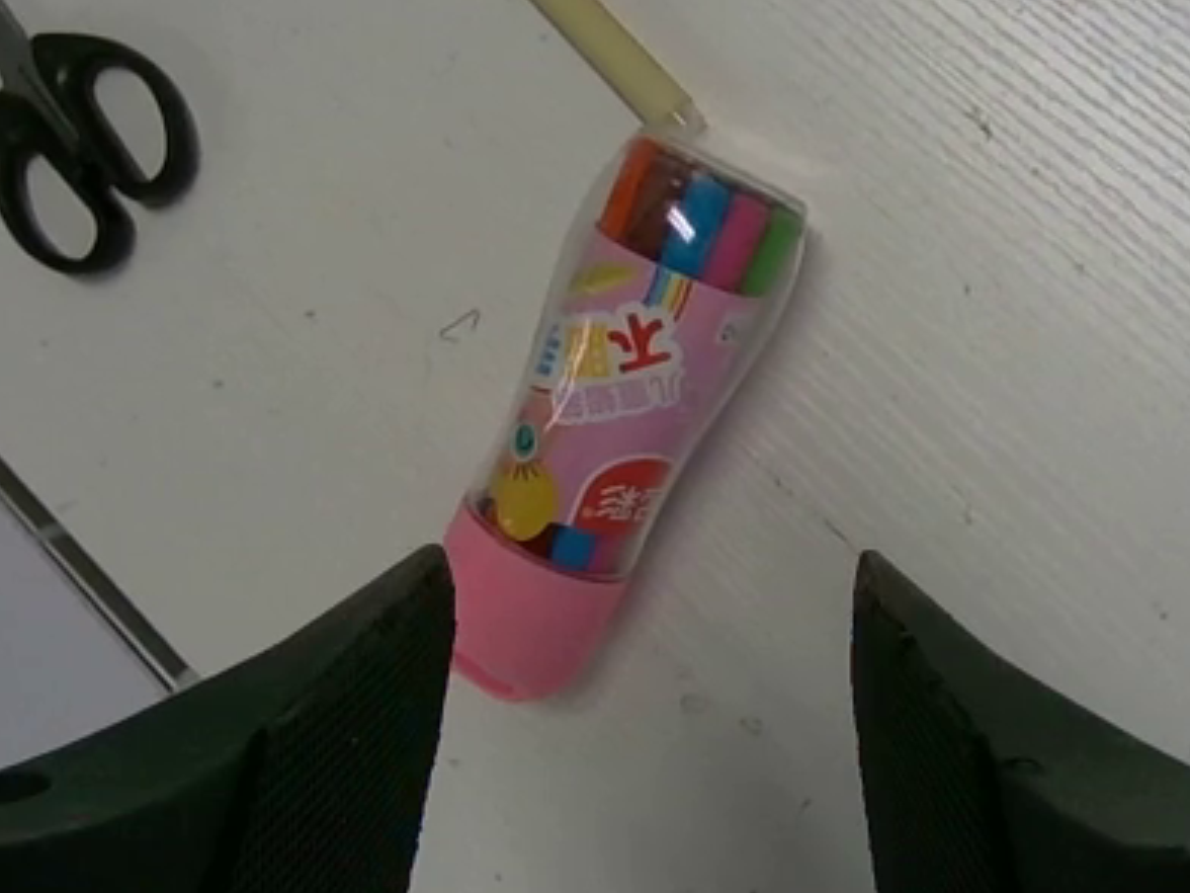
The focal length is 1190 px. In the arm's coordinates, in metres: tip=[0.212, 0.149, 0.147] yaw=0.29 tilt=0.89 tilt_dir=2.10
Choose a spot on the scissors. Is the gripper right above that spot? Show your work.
Scissors: pixel (47, 119)
Going straight down, the gripper lands at: (831, 497)
Offset right in the image ≈ -0.222 m
Offset up in the image ≈ 0.099 m
Image right, in the arm's axes = (cos(yaw), sin(yaw)) = (cos(0.29), sin(0.29)) = (0.958, 0.286)
Image up, in the arm's axes = (-sin(yaw), cos(yaw)) = (-0.286, 0.958)
Move = offset right × image right + offset up × image up = -0.222 × (0.958, 0.286) + 0.099 × (-0.286, 0.958) = (-0.241, 0.031) m
Goal = tip + move = (0.212, 0.149) + (-0.241, 0.031) = (-0.029, 0.180) m
Distance to move = √((-0.241)² + 0.031²) = 0.243 m
Lined up (within 0.02 m)? 0.243 ≥ 0.02, so no
